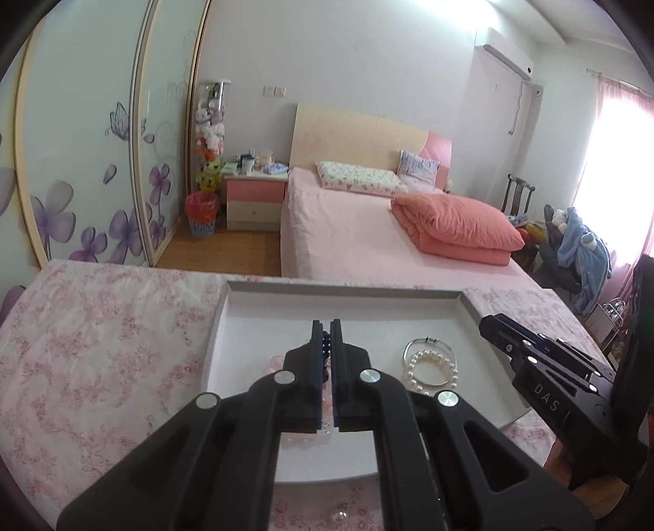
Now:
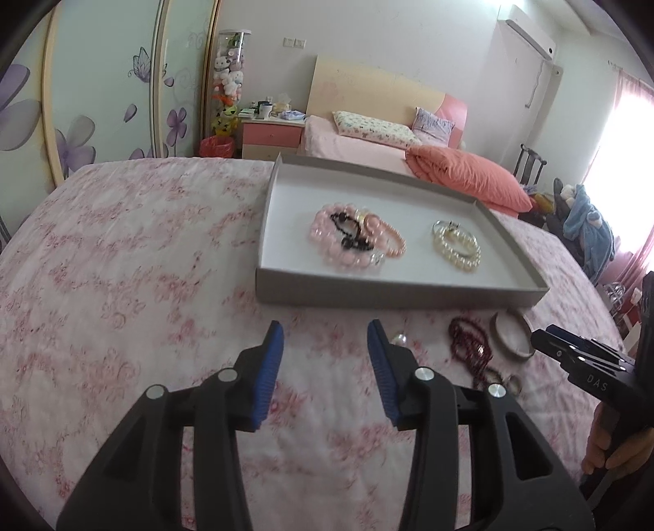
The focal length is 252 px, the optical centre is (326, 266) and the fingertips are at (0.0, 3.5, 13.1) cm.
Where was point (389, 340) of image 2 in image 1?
[331, 516]
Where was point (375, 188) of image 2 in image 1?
[338, 307]
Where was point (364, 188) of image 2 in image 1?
[328, 307]
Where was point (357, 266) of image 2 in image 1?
[305, 440]
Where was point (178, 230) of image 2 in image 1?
[130, 384]
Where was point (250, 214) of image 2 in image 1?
[196, 368]
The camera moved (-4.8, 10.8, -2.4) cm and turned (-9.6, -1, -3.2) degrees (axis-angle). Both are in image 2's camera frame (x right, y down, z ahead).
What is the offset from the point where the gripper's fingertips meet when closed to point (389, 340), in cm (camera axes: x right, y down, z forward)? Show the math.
Same point in image 1: (331, 516)
Lens distortion: too large to triangulate
Depth ≈ 17.5 cm
Right of the camera ≈ 4.7 cm
Down from the camera ≈ 5.4 cm
Offset = (right, down, depth) - fingertips = (4.7, 5.4, 17.5) - (0.0, 3.5, 13.1) = (4.7, 1.9, 4.4) cm
Between the fingers? no
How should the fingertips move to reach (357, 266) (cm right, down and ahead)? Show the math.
Same point in image 1: (305, 440)
Lens distortion: too large to triangulate
Depth ≈ 21.7 cm
Right of the camera = (x - centre x) · depth / focal length = (357 - 326) · 21.7 / 252 = 2.7 cm
Down from the camera = (y - centre y) · depth / focal length = (266 - 266) · 21.7 / 252 = 0.0 cm
Offset = (right, down, depth) - fingertips = (2.7, 0.0, 21.7) - (0.0, 3.5, 13.1) = (2.7, -3.5, 8.6) cm
Between the fingers? no
